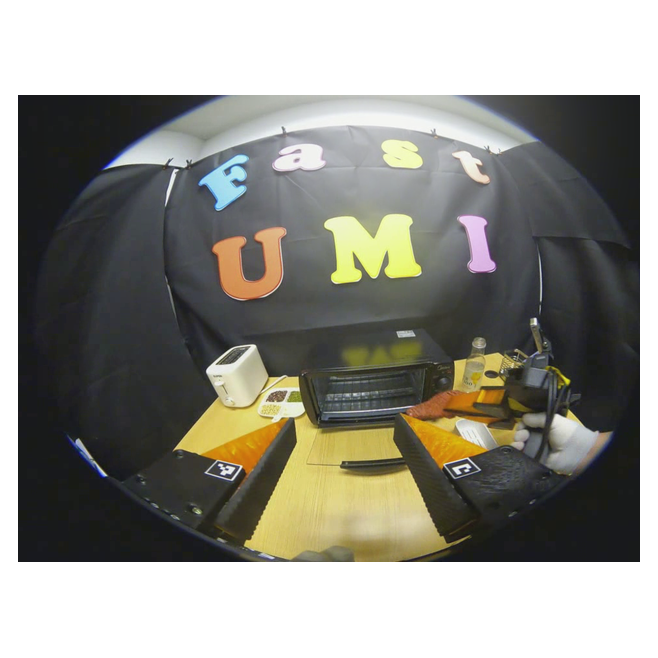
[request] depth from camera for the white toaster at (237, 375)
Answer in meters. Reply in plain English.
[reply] From the viewpoint of this photo, the white toaster at (237, 375) is 0.529m away.
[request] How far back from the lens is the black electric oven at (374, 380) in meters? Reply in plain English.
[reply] The camera is separated from the black electric oven at (374, 380) by 0.552m.
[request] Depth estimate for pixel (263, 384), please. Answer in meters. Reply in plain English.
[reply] Pixel (263, 384) is at a depth of 0.665m.
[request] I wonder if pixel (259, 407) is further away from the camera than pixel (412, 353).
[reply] yes
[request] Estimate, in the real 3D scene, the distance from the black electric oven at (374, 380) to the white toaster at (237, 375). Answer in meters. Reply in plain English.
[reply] The real-world distance between the black electric oven at (374, 380) and the white toaster at (237, 375) is approximately 0.386m.
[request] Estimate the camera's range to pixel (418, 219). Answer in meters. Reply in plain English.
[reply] The depth of pixel (418, 219) is 0.626m.
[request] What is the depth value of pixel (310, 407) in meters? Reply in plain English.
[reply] By my estimate, pixel (310, 407) is 0.437m from the camera.
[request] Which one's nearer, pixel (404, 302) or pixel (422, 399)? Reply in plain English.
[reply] Between pixel (404, 302) and pixel (422, 399), the one that comes first in depth is pixel (422, 399).
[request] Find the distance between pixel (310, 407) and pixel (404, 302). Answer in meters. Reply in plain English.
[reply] The 3D distance between pixel (310, 407) and pixel (404, 302) comes to 0.517m.
